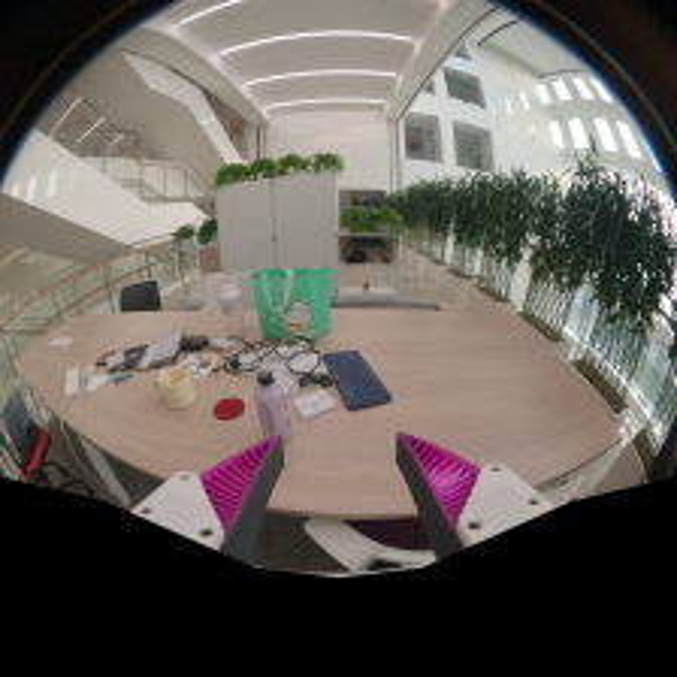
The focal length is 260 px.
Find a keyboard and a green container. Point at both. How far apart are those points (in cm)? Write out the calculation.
Keyboard: at (355, 382), depth ≈ 74.4 cm
Green container: at (291, 300), depth ≈ 92.2 cm
Difference in the image plane ≈ 33.5 cm
Depth difference = 92.2 − 74.4 = 17.8 cm
Distance = √(difference in the image plane² + depth difference²) = √(33.5² + 17.8²) = 37.9 cm
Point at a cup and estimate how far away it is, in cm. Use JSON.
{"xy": [167, 379], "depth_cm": 64.0}
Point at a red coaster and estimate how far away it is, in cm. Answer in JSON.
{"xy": [231, 406], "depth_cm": 65.1}
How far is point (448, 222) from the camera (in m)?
3.755
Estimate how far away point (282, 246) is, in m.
3.146
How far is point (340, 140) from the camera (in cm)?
638.2
